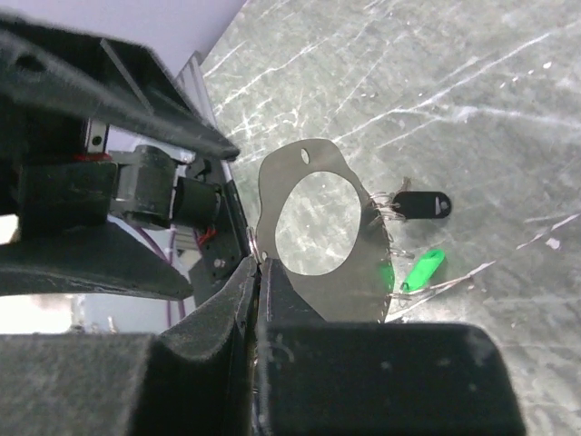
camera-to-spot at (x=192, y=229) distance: 550mm
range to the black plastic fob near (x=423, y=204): 322mm
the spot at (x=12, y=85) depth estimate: 135mm
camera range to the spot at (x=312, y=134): 436mm
